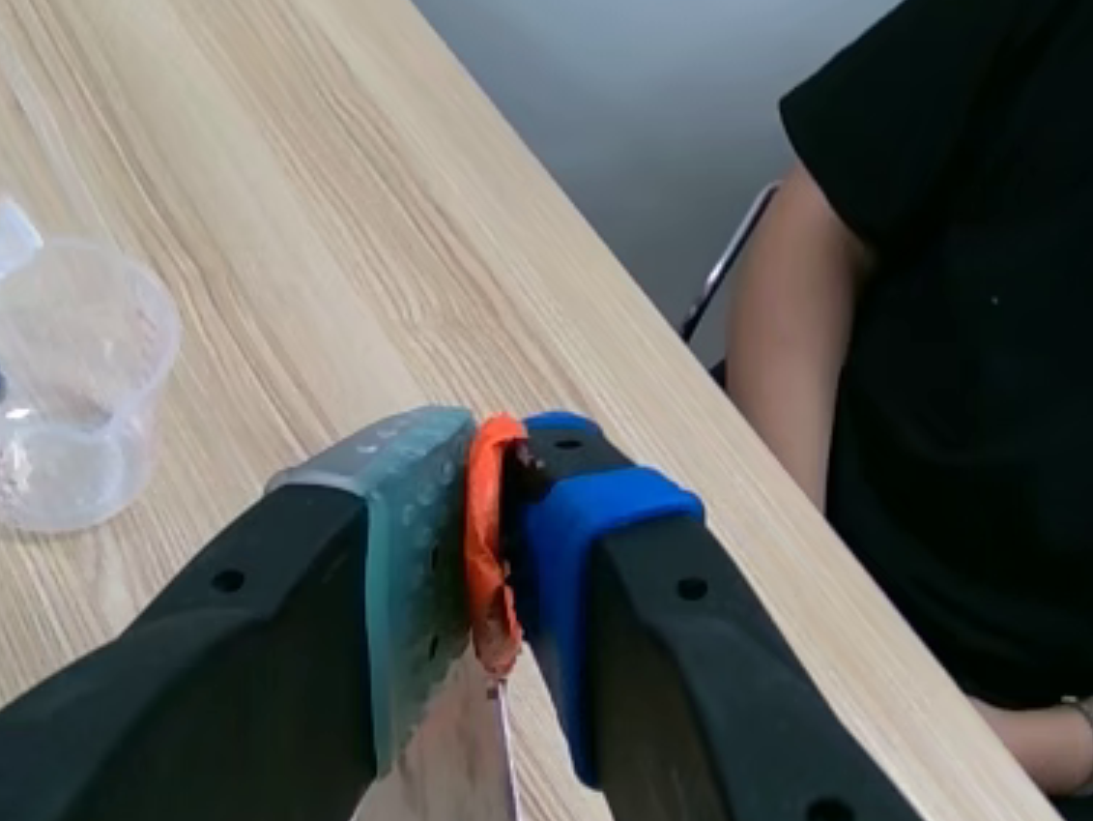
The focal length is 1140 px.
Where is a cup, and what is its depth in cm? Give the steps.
Pixel: (73, 320)
Edge pixels: (58, 240), (69, 530)
Size in pixels = √((69 - 58)² + (530 - 240)²) = 290 px
Real size ≈ 11.3 cm
Distance from the camera = focal length × real size / size in pixels = 1140 × 11.3 / 290 = 44.4 cm
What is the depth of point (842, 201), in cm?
74.1
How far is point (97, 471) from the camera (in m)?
0.426
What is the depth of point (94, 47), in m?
0.626
